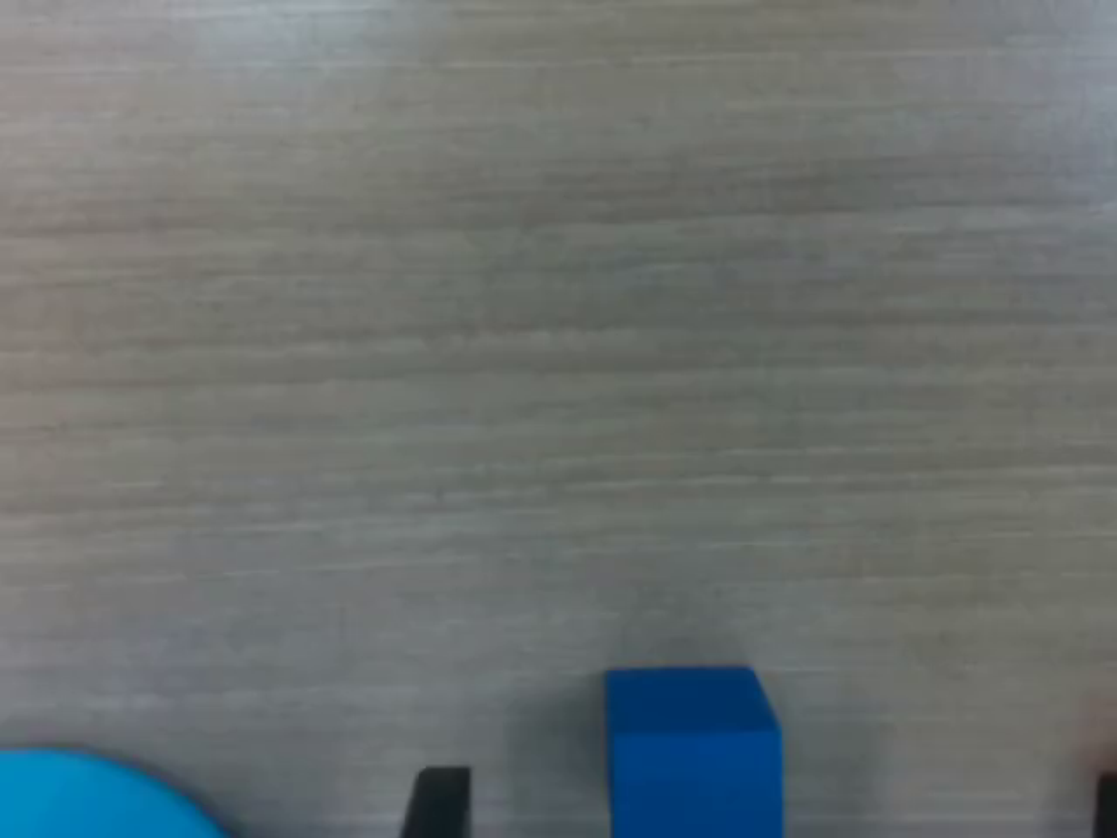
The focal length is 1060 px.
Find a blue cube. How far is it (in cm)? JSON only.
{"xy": [695, 749], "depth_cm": 16.0}
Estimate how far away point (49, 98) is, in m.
0.166
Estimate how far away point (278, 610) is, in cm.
18.3
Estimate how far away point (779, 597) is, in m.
0.181
